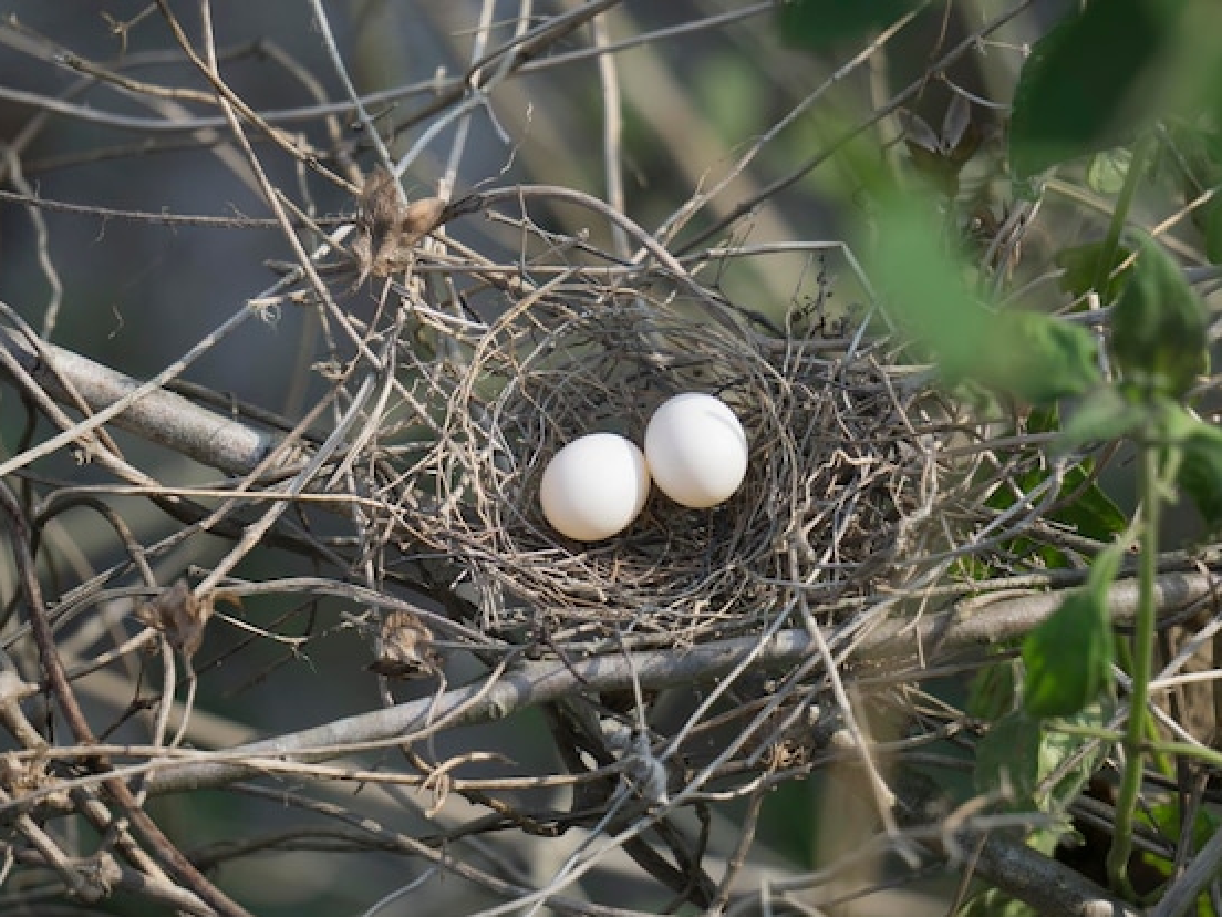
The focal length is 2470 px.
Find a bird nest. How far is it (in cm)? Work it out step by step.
Position in the image: (680, 563)
Edge pixels: (406, 466), (977, 479)
Apparent size = √((977 - 406)² + (479 - 466)²) = 571 px
Real size ≈ 13.5 cm
Depth = focal length · real size / apparent size = 2470 · 13.5 / 571 = 58.4 cm
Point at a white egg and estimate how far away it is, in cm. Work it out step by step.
Position in the image: (696, 450)
Edge pixels: (678, 395), (713, 506)
Apparent size = √((713 - 678)² + (506 - 395)²) = 116 px
Real size ≈ 2.8 cm
Depth = focal length · real size / apparent size = 2470 · 2.8 / 116 = 59.6 cm
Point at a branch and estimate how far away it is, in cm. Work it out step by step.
Position in the image: (656, 672)
Edge pixels: (160, 769), (1205, 574)
Apparent size = √((1205 - 160)² + (769 - 574)²) = 1063 px
Real size ≈ 22.4 cm
Depth = focal length · real size / apparent size = 2470 · 22.4 / 1063 = 52.0 cm
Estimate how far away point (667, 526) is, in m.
0.627
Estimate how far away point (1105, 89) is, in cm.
35.5
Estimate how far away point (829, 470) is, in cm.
57.1
